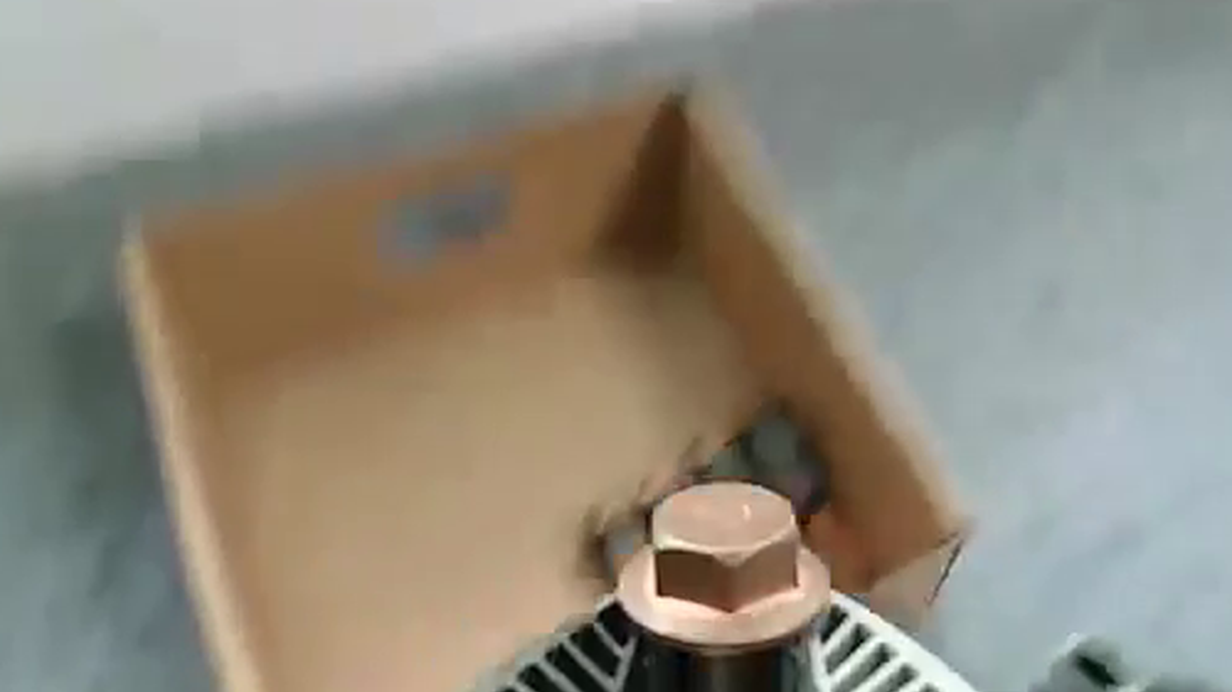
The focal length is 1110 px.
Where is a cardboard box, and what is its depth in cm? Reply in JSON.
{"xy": [415, 363], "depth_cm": 37.6}
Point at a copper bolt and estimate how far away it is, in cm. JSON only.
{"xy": [728, 584], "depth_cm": 11.0}
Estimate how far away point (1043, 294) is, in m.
0.42
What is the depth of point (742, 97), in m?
0.47
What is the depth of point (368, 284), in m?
0.37
